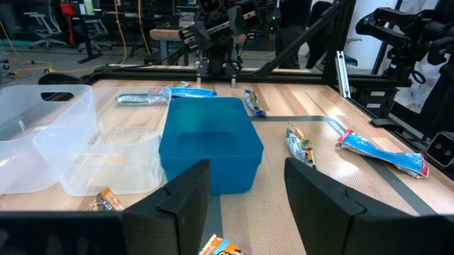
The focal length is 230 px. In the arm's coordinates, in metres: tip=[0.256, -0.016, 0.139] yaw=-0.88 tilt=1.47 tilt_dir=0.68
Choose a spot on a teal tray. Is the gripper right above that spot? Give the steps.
Teal tray: pixel (206, 144)
Spot straight below the gripper: below the image
Gap right in the image ≈ -0.044 m
Gap up in the image ≈ 0.271 m
Image right, in the arm's axes = (cos(yaw), sin(yaw)) = (cos(-0.88), sin(-0.88)) = (0.637, -0.771)
Image up, in the arm's axes = (-sin(yaw), cos(yaw)) = (0.771, 0.637)
Move = gap right × image right + gap up × image up = -0.044 × (0.637, -0.771) + 0.271 × (0.771, 0.637) = (0.181, 0.207) m
New position = tip + move = (0.256, -0.016) + (0.181, 0.207) = (0.437, 0.191) m
Length of the move = √(0.181² + 0.207²) = 0.275 m
Lined up (within 0.02 m)? 0.275 ≥ 0.02, so no
